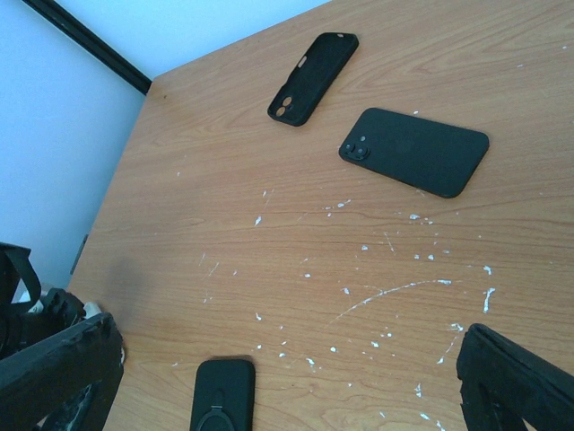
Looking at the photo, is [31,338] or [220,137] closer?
[31,338]

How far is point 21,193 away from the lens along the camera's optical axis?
0.66 metres

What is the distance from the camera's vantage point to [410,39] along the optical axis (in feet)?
1.41

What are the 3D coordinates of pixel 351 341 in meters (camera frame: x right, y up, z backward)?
(0.059, -0.117, -0.320)

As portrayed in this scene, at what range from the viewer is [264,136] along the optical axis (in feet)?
1.67

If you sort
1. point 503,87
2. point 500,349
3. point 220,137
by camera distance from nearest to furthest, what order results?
point 500,349, point 503,87, point 220,137

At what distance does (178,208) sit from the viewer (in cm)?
54.9

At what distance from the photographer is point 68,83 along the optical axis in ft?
2.40

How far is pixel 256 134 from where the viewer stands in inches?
20.42

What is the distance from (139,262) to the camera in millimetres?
549

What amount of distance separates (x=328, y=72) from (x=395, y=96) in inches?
4.41

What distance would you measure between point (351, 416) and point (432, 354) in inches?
3.43

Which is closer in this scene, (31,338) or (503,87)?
(503,87)

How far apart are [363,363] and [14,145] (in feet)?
2.36

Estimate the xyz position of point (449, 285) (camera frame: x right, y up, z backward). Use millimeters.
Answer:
(138, -60, -294)

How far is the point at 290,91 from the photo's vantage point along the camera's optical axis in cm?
50.7

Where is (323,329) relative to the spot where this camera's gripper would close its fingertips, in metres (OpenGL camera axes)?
(0.034, -0.079, -0.244)

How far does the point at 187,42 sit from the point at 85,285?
19.90 inches

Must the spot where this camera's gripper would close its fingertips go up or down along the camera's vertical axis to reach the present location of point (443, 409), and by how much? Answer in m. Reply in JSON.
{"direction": "down", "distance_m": 0.115}

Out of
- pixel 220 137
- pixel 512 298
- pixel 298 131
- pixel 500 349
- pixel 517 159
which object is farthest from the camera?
pixel 220 137

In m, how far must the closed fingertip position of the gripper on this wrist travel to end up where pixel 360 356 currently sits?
0.24

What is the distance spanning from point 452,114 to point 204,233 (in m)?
0.34

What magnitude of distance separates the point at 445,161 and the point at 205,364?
1.074ft

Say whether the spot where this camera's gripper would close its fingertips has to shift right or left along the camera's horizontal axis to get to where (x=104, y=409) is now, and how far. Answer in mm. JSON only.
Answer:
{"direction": "left", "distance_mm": 49}

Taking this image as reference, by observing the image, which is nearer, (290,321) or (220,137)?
(290,321)

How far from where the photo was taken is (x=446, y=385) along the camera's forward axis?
0.27 metres

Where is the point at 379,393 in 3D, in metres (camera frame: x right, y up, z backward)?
(0.078, -0.150, -0.290)
